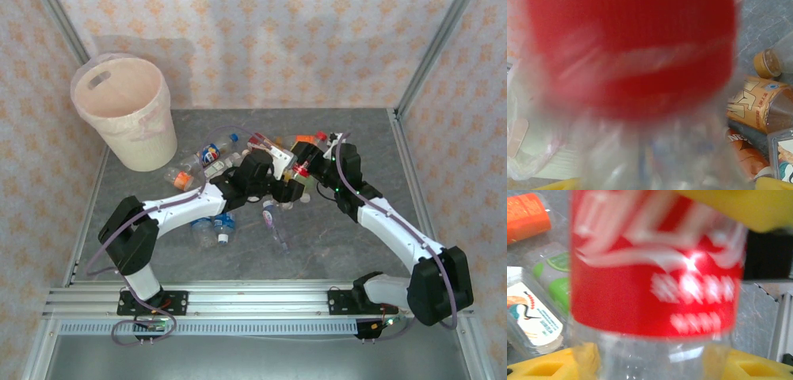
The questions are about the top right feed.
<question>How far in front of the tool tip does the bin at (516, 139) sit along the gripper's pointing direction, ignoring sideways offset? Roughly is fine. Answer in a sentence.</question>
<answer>The remaining forward travel before the fingers are even with the bin at (516, 139) is 279 mm.</answer>
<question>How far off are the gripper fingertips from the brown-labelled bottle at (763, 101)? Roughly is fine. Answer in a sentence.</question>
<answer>From the fingertips, the distance to the brown-labelled bottle at (763, 101) comes to 204 mm.</answer>
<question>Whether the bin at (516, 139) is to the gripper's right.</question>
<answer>no</answer>
